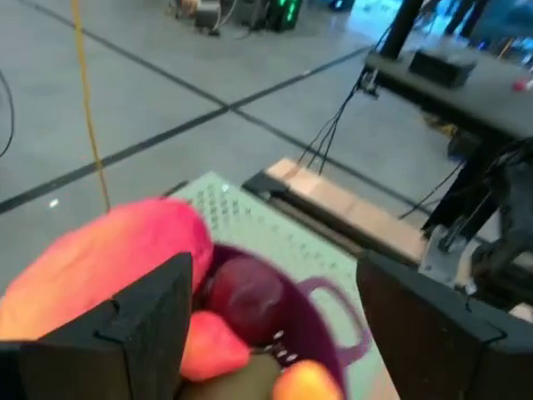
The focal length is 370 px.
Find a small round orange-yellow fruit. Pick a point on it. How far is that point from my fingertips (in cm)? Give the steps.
Where the fingertips would meet: at (273, 263), depth ≈ 11.0 cm
Small round orange-yellow fruit: at (306, 382), depth ≈ 16.3 cm
Forward = object depth - fingertip depth = 16.3 - 11.0 = 5.3 cm
Right of the fingertips ≈ 2.0 cm
Down from the fingertips ≈ 6.3 cm
Straight-line distance = √(forward² + right² + down²) = √(5.3² + 2.0² + 6.3²) = 8.5 cm
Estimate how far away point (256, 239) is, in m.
0.338
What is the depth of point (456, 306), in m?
0.070
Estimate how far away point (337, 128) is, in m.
2.872
